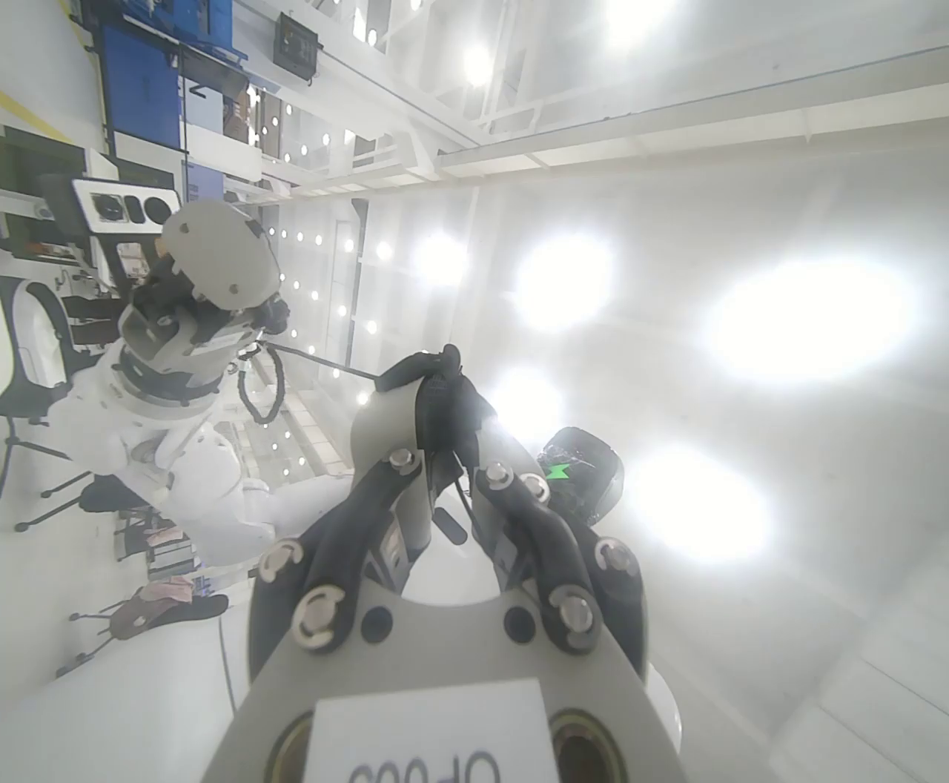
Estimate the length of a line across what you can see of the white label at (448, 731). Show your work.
True span ≈ 3.5 cm
Opposite edges: (312, 731), (549, 731)
Span in the image = 549 - 312 = 237 px
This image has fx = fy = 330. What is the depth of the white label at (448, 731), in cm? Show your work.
Distance = focal length * true span / span in the image = 330 * 3.5 / 237 = 4.9 cm
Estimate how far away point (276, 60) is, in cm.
403.0
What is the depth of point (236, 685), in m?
0.297
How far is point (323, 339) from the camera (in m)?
6.948
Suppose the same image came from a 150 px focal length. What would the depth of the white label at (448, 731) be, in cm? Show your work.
Distance = focal length * true span / span in the image = 150 * 3.5 / 237 = 2.2 cm
